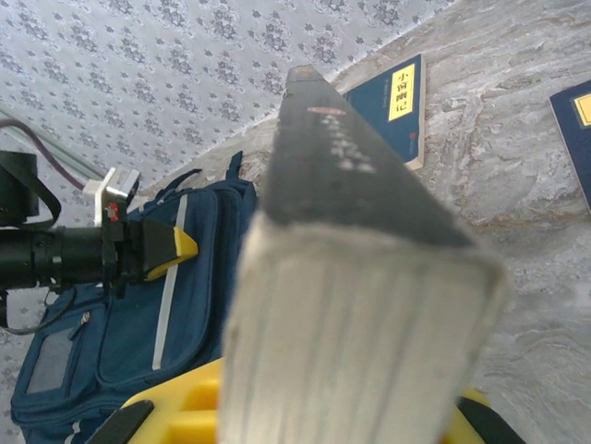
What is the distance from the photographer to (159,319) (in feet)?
1.205

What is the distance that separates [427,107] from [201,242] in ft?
1.004

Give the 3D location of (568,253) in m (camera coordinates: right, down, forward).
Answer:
(0.189, 0.022, 0.249)

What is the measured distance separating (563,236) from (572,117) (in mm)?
105

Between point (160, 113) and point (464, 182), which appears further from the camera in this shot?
point (160, 113)

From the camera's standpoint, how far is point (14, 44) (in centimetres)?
66.2

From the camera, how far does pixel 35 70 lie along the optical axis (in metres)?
0.701

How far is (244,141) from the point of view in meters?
0.700

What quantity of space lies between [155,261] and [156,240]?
21 millimetres

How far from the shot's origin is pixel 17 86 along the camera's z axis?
28.95 inches

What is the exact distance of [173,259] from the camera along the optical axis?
364 mm

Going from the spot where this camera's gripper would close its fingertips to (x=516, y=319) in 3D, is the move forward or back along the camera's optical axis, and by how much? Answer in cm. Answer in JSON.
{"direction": "forward", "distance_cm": 15.4}

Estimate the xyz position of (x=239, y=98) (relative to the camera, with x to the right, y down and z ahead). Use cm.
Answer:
(-11.4, -24.2, 70.8)

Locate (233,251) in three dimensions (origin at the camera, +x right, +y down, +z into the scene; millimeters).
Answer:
(-73, 33, 409)

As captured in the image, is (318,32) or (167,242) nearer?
(167,242)

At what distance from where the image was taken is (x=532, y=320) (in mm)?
241

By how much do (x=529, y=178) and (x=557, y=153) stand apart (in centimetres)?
3.0

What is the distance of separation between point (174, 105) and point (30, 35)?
26.6 centimetres

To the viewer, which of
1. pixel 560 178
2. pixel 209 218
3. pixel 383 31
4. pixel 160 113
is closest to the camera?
pixel 560 178

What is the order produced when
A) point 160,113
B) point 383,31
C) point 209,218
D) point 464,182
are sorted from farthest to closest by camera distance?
1. point 160,113
2. point 383,31
3. point 209,218
4. point 464,182

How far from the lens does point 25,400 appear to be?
0.437 metres

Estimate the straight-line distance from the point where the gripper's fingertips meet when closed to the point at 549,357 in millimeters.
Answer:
211

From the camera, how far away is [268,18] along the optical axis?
58.1 centimetres

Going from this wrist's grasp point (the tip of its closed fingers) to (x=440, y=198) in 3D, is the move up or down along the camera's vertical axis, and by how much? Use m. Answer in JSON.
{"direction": "up", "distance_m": 0.058}

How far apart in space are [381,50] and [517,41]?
0.214 m

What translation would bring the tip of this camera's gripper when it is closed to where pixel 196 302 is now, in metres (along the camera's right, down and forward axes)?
(-0.102, 0.045, 0.267)
